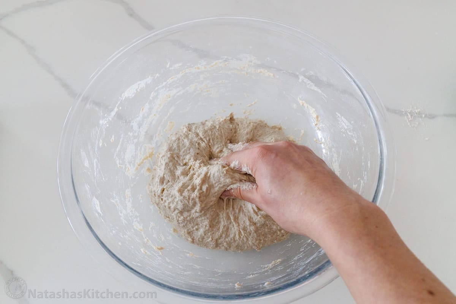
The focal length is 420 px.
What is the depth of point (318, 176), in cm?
30.4
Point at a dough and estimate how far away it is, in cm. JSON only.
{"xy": [206, 184], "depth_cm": 37.1}
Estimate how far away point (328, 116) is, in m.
0.416
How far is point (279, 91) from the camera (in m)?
0.441
